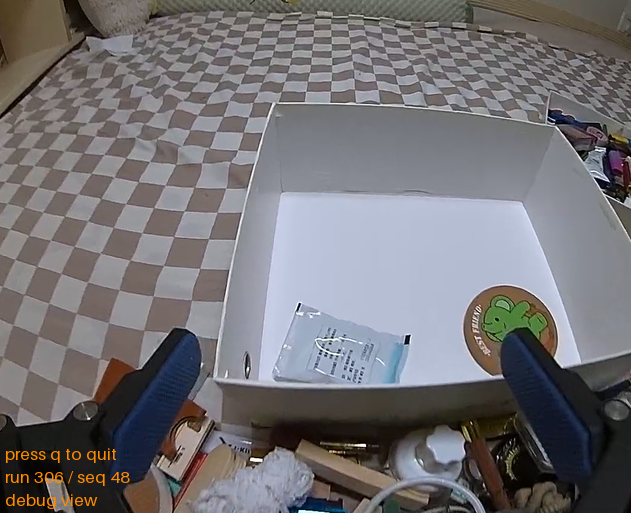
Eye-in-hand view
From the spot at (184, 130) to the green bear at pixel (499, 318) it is 0.459 m.
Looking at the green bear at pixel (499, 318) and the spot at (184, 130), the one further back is the spot at (184, 130).
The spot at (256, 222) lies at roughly 0.287 m from the camera.
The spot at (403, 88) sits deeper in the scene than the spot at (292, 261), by 0.203 m.
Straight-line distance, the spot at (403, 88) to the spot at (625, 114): 0.572 m.
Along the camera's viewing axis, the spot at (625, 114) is 0.585 m out.
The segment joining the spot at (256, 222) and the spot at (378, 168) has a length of 0.163 m.
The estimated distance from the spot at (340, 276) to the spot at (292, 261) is 0.049 m.
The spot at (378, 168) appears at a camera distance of 0.384 m.
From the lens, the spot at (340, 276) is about 0.347 m away.
